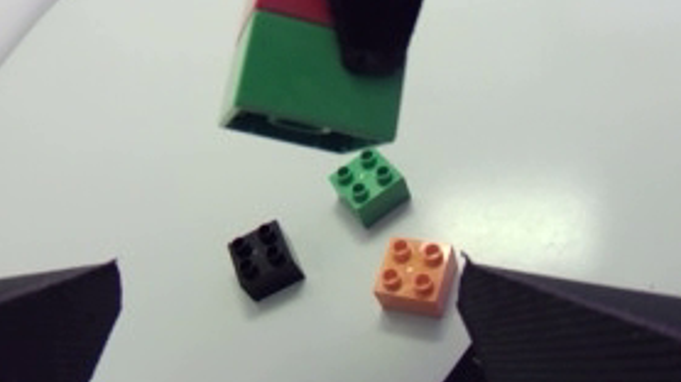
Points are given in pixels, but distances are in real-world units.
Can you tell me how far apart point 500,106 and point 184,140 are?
0.742 ft

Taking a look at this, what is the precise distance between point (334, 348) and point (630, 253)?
153 millimetres

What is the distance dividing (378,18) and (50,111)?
503 mm

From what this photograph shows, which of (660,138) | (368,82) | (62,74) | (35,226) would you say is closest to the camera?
(368,82)

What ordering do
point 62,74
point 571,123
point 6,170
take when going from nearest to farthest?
1. point 571,123
2. point 6,170
3. point 62,74

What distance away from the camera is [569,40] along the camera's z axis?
0.341m

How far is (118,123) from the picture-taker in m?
0.446

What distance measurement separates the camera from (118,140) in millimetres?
430

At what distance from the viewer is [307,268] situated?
0.303 metres

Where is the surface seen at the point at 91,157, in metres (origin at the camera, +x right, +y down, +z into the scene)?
(-0.205, -0.025, 0.428)

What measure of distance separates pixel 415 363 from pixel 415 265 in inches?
1.83

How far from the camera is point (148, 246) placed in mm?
347

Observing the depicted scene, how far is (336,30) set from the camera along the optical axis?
0.099 metres

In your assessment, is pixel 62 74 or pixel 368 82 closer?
pixel 368 82

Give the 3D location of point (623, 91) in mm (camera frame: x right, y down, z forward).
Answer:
(172, -55, 303)

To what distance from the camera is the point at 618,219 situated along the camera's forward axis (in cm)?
25.8

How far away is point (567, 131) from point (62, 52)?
0.546m

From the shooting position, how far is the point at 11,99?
21.74 inches

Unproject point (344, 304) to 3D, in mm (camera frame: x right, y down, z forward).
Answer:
(2, 58, 282)

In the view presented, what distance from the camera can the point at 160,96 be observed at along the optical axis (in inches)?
17.65

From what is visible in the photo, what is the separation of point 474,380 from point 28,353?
0.175 m

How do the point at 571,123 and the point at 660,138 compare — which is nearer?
the point at 660,138

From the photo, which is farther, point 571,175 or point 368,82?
point 571,175
